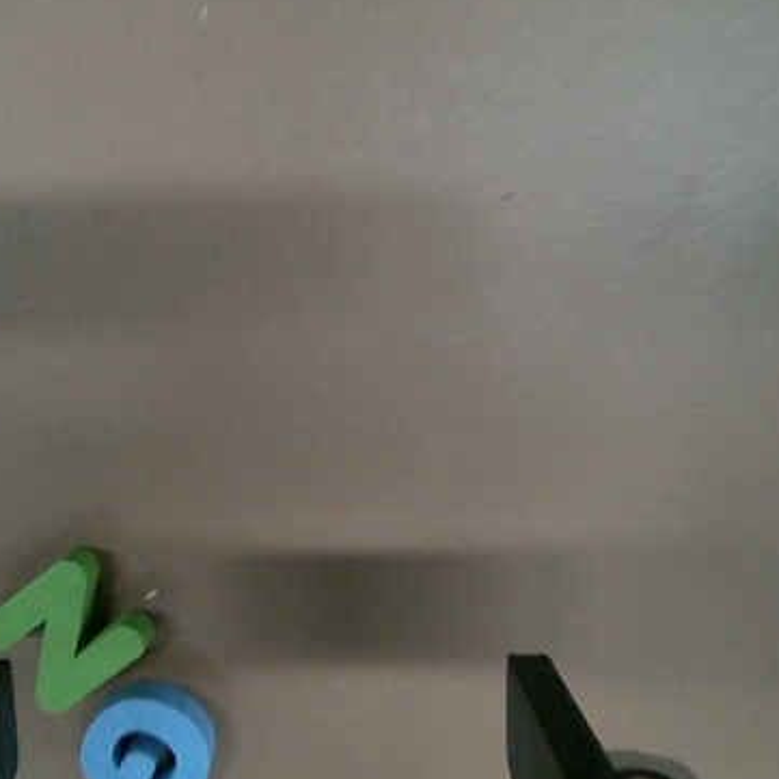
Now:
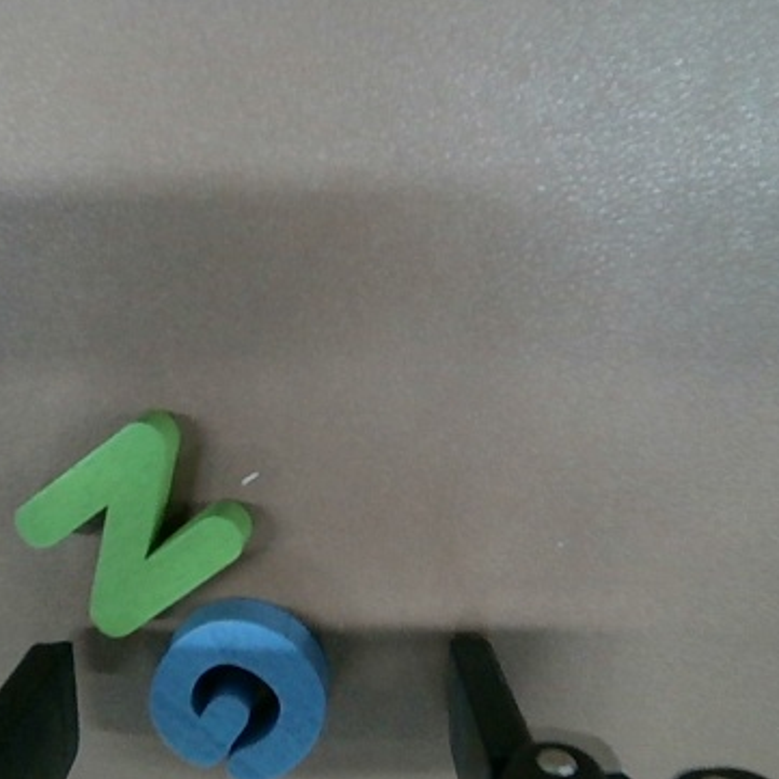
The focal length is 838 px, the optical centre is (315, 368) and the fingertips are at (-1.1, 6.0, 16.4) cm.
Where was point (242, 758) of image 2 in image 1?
out of view
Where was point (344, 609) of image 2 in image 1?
[224, 687]
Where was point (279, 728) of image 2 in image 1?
[176, 776]
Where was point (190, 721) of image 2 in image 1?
[112, 772]
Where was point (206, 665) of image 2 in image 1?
[121, 732]
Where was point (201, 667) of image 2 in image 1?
[118, 733]
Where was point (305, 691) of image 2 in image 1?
[195, 749]
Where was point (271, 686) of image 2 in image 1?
[170, 746]
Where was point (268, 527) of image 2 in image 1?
[167, 628]
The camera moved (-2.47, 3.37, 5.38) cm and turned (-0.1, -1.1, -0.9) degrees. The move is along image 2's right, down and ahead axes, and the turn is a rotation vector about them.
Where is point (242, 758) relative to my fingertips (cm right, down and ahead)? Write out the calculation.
Match in image 1: out of view, so can't triangulate
Depth ≈ 14.9 cm
Right of the camera = (x - centre x) · depth / focal length = (242 - 315) · 14.9 / 838 = -1.3 cm
Down from the camera = (y - centre y) · depth / focal length = (758 - 368) · 14.9 / 838 = 6.9 cm
Offset = (right, down, depth) - fingertips = (-1.3, 6.9, 14.9) - (-1.1, 6.0, 16.4) = (-0.2, 0.9, -1.5) cm
Between the fingers? yes
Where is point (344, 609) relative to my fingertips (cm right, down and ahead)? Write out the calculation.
Match in image 1: (224, 687)
Lens distortion: small
With the camera's turn undone = (224, 687) rotated by (0.1, 1.1, 0.9) degrees = (235, 683)
Disparity in x = 235 - 344 = -109 px
Pixels from centre = 235 - 315 = -80 px
Depth = (focal length · move right - pixels from centre · move ahead) / disparity = (838 · (-2.47) - (-80) · 5.38) / (-109) = (-2069.86 - (-430.4)) / (-109) = -1639.46 / (-109) = 15.0 cm
Right of the camera = (x - centre x) · depth / focal length = (344 - 315) · 15.0 / 838 = 0.5 cm
Down from the camera = (y - centre y) · depth / focal length = (609 - 368) · 15.0 / 838 = 4.3 cm
Offset = (right, down, depth) - fingertips = (0.5, 4.3, 15.0) - (-1.1, 6.0, 16.4) = (1.6, -1.7, -1.4) cm
Between the fingers? maybe
